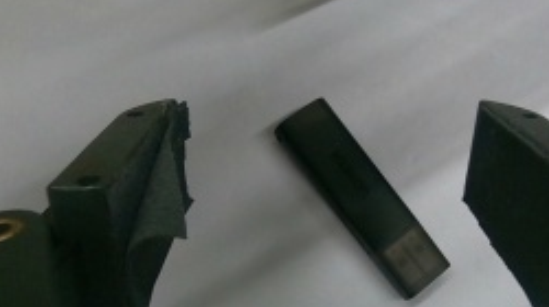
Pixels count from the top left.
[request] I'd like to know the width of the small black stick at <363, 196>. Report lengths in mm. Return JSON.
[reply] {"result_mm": 17}
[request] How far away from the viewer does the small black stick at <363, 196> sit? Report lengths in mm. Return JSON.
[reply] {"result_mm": 133}
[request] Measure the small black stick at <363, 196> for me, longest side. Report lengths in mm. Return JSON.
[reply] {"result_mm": 60}
